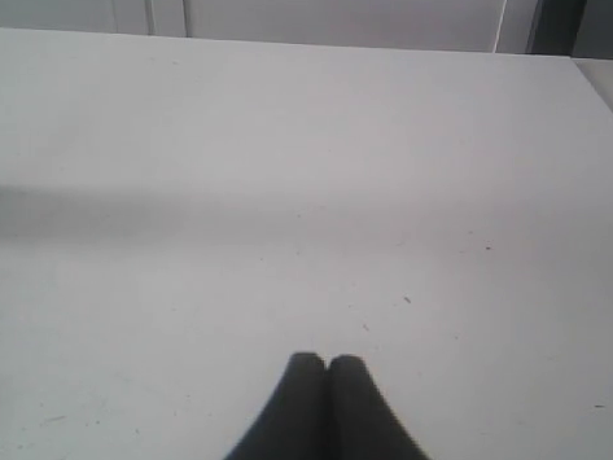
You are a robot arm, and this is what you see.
How far is the spot at (394, 147) away from the spot at (331, 86)? Give it in inches. Answer: 5.0
I wonder if the spot at (128, 48) is further away from the camera than the spot at (439, 220). Answer: Yes
Which of the two, the spot at (331, 86) or the spot at (4, 135), is further from the camera? Answer: spot at (331, 86)
